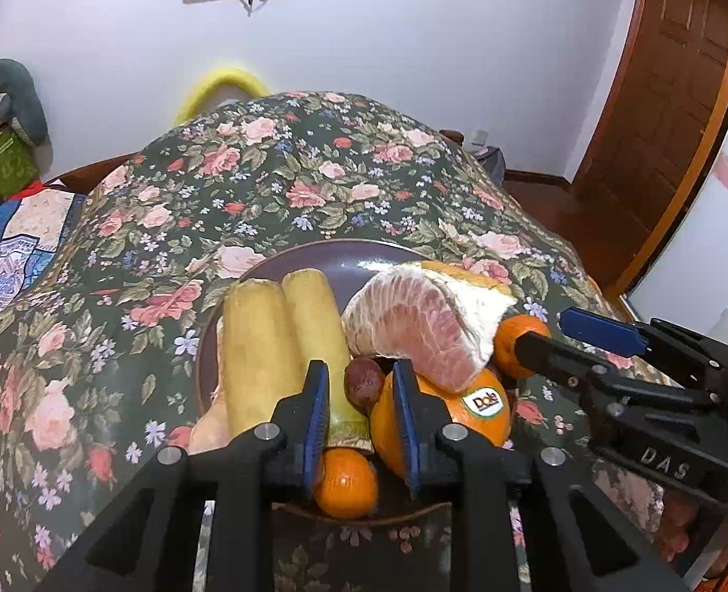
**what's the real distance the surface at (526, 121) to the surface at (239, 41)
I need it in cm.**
My estimate is 154.8 centimeters.

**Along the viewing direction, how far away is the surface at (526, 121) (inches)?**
It's 59.6 inches away.

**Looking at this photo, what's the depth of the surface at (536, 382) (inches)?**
Its depth is about 7.8 inches.

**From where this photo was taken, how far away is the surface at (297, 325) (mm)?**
The surface at (297, 325) sits about 173 millimeters away.

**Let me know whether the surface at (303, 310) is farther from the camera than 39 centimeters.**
No

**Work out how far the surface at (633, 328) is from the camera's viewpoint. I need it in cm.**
Its depth is about 13.8 centimeters.

